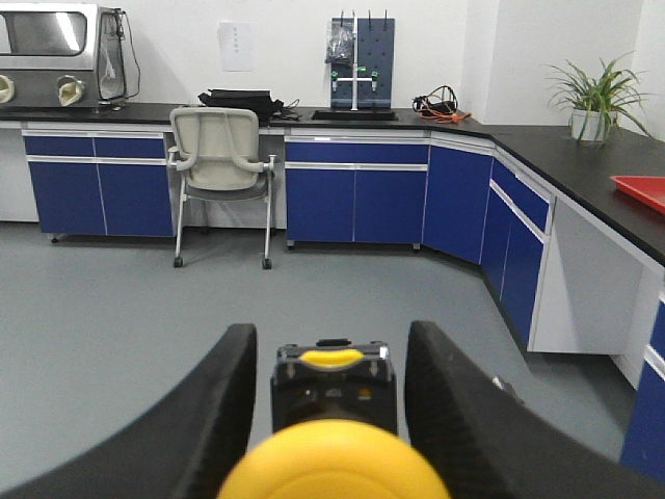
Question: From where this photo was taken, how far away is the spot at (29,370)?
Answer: roughly 190.9 centimetres

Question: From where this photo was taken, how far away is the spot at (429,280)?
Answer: roughly 266.3 centimetres

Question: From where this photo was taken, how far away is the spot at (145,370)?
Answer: roughly 191.5 centimetres

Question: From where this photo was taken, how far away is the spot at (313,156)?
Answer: roughly 280.7 centimetres

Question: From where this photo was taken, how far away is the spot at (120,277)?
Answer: roughly 266.8 centimetres

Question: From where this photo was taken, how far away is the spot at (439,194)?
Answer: roughly 278.0 centimetres

